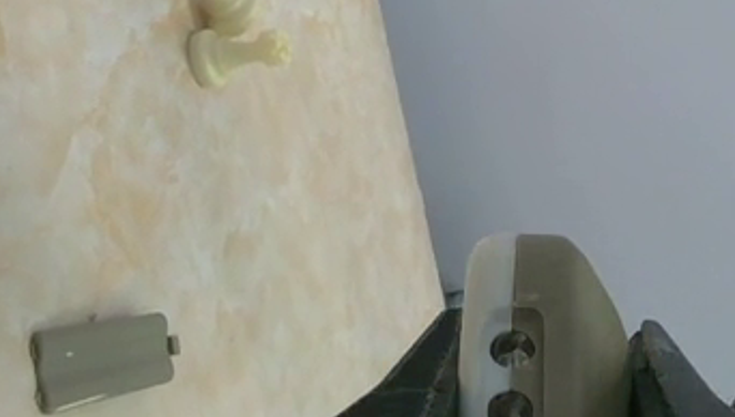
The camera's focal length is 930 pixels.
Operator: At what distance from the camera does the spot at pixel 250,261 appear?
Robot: Estimated at 0.427 m.
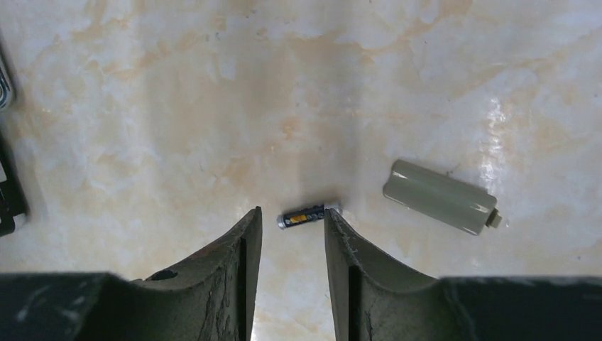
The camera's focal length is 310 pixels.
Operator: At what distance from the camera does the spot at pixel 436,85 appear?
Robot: Estimated at 0.165 m.
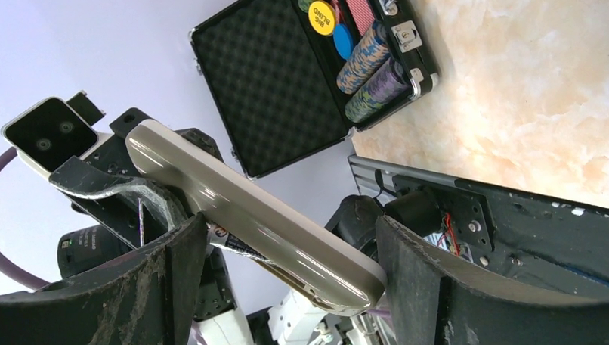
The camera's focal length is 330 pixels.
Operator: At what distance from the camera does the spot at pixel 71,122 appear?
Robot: Estimated at 0.230 m.
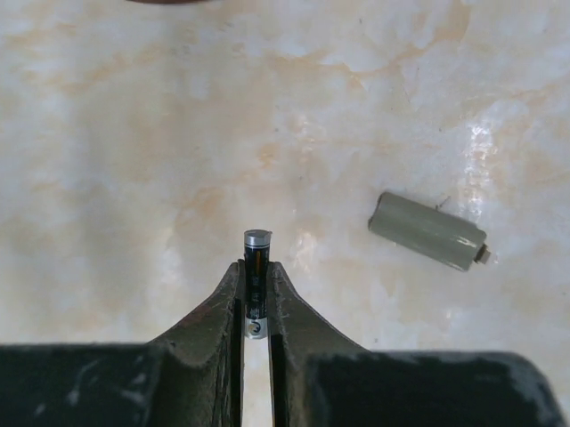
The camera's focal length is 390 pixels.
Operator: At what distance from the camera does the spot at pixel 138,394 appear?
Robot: Estimated at 0.033 m.
